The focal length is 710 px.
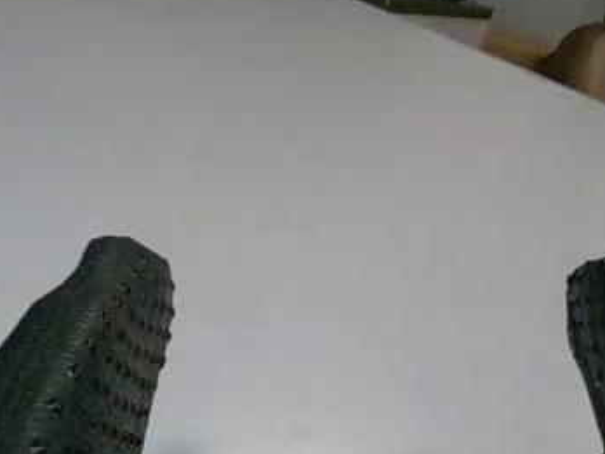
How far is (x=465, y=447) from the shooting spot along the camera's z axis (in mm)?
211

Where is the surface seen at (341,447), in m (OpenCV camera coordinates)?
(0.011, 0.062, 0.200)

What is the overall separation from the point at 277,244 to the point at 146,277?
0.663ft

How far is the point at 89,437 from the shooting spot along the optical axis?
70mm

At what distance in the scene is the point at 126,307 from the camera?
0.084 metres

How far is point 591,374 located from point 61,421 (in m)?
0.070

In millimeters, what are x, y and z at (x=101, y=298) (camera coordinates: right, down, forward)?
(-22, 8, 79)

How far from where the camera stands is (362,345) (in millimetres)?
245

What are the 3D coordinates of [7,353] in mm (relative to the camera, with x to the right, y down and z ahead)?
(-29, 12, 71)

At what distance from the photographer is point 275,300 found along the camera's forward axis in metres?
0.258

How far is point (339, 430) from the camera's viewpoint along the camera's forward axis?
0.206 meters

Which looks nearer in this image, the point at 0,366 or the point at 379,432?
the point at 0,366

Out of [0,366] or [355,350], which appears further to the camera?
[355,350]

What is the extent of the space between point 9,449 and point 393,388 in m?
0.179

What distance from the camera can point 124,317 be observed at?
0.271 feet

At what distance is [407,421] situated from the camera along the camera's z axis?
21.6 cm

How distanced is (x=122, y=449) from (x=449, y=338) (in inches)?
7.67

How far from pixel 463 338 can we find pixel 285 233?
87mm

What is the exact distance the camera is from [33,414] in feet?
0.207

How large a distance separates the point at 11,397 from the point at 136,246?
0.108 feet
